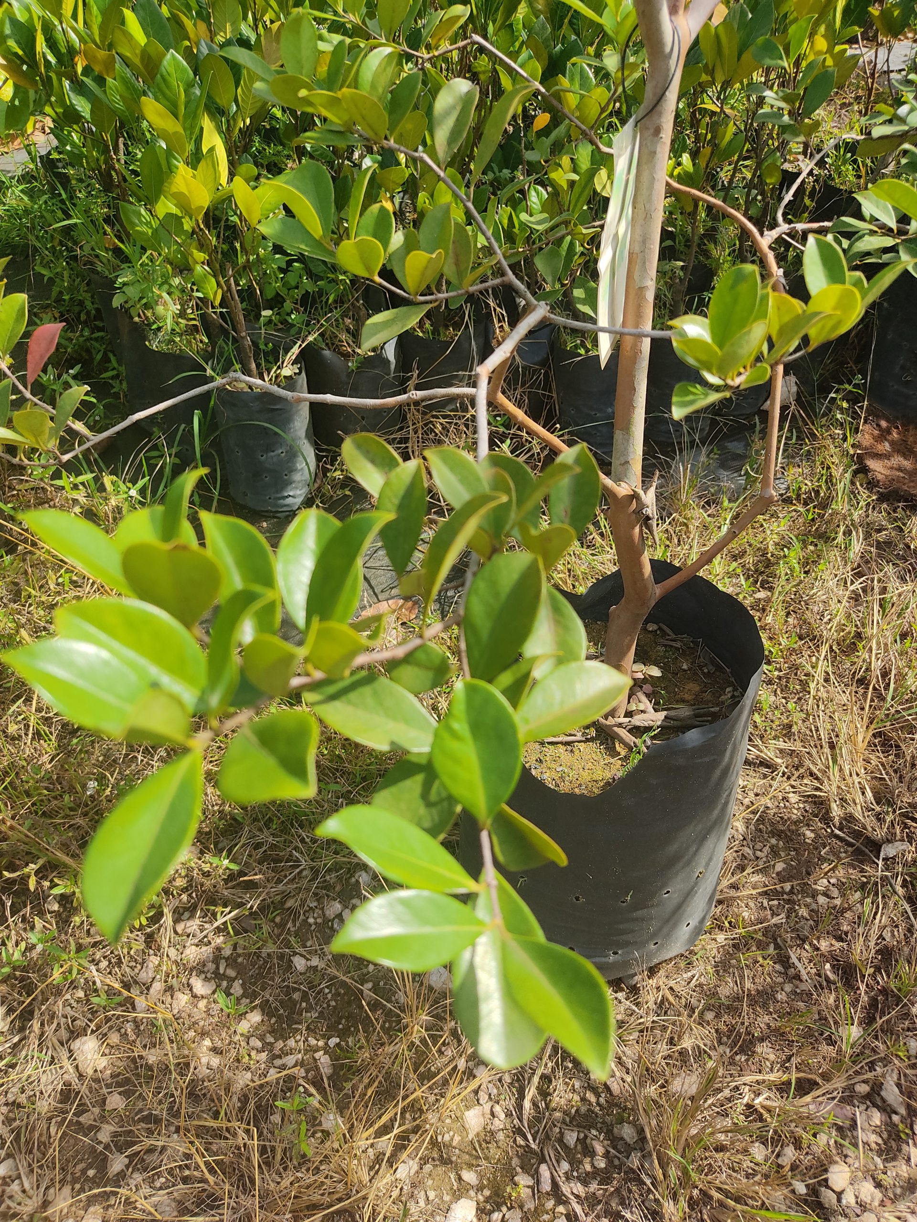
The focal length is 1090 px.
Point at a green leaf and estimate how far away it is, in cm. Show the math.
Pixel: (142, 845)
Endpoints: (95, 923), (196, 752)
Span in pixels = √((196 - 95)² + (923 - 752)²) = 199 px
Actual span ≈ 8.8 cm
Distance from the camera = focal length × actual span / span in pixels = 1090 × 8.8 / 199 = 48.2 cm
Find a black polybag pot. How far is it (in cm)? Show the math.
Pixel: (643, 809)
Endpoints: (592, 959), (720, 593)
Span in pixels = √((720 - 592)² + (959 - 593)²) = 388 px
Actual span ≈ 36.8 cm
Distance from the camera = focal length × actual span / span in pixels = 1090 × 36.8 / 388 = 103.4 cm
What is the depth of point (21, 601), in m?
1.435
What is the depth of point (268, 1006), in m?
1.157
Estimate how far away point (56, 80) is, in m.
1.435
